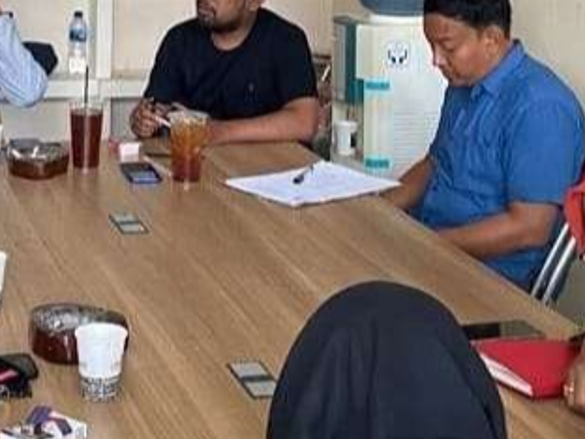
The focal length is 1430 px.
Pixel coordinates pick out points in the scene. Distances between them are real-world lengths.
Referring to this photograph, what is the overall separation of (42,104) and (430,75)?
1.47 m

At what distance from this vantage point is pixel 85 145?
322cm

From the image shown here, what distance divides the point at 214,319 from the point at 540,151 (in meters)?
1.18

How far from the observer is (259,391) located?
190 centimetres

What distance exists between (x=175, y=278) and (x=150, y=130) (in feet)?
4.38

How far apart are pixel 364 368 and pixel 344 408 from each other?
4 centimetres

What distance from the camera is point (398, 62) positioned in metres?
4.21

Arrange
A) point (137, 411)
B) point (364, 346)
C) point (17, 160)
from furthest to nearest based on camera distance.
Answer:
point (17, 160) → point (137, 411) → point (364, 346)

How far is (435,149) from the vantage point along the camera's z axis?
3526 millimetres

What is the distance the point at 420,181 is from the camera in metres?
3.56

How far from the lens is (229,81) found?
4.02 metres

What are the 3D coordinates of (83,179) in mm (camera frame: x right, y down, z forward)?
(-456, -89, 3114)

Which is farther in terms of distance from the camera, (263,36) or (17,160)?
(263,36)

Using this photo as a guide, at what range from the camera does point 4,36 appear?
364 centimetres

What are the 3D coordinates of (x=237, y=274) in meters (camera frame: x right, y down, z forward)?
(-0.09, 0.09, 2.43)

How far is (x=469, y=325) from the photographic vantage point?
2.18 meters

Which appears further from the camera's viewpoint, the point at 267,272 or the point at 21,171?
the point at 21,171

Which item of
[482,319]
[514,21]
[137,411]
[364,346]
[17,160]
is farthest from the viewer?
[514,21]

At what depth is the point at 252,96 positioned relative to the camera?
13.2ft

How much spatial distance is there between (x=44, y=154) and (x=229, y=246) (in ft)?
2.29

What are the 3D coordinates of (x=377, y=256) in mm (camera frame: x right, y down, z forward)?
(151, 65, 2582)

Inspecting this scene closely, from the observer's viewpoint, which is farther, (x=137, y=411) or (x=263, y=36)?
(x=263, y=36)

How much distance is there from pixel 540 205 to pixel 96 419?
61.8 inches
